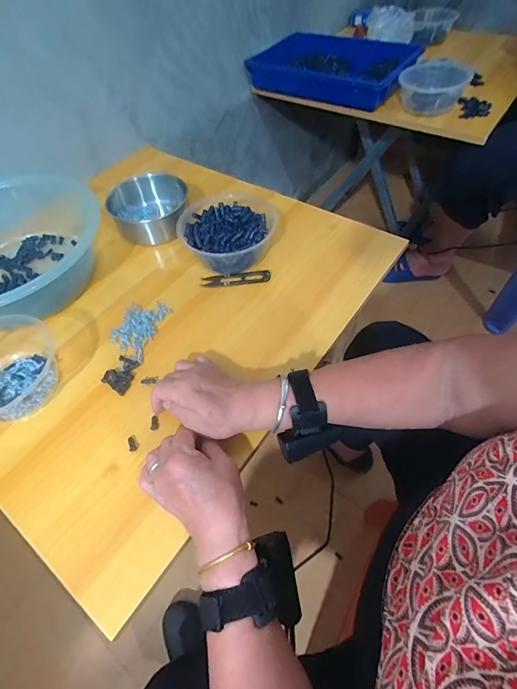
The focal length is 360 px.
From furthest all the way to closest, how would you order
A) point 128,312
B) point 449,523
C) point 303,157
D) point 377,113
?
1. point 303,157
2. point 377,113
3. point 128,312
4. point 449,523

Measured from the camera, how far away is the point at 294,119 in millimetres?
1007

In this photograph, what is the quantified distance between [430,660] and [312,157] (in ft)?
4.228

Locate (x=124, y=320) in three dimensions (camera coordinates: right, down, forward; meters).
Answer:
(-0.178, -0.031, 0.471)

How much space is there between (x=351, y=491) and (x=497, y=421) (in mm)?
547

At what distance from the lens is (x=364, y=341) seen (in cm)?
52.1

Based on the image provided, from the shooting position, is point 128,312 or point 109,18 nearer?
point 128,312

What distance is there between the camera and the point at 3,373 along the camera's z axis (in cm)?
42.9

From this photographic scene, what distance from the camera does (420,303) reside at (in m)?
1.036

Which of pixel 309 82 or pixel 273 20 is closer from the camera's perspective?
pixel 309 82

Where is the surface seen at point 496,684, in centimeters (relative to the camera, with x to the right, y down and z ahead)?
(11.2, 16.1, 16.8)

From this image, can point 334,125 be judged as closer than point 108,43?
No

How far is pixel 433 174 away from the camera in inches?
44.59

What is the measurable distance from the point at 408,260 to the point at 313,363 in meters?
0.726

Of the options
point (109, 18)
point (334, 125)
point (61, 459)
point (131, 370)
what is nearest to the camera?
point (61, 459)

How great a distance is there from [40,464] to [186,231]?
34.3cm

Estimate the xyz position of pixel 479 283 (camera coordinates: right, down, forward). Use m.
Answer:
(0.621, -0.172, 1.002)

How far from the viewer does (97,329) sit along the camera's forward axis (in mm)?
475

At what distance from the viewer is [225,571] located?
272mm

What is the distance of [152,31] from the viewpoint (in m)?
0.625

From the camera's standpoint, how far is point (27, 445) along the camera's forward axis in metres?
0.383

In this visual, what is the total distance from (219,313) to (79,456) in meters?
0.236

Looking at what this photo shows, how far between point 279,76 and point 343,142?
0.460 meters
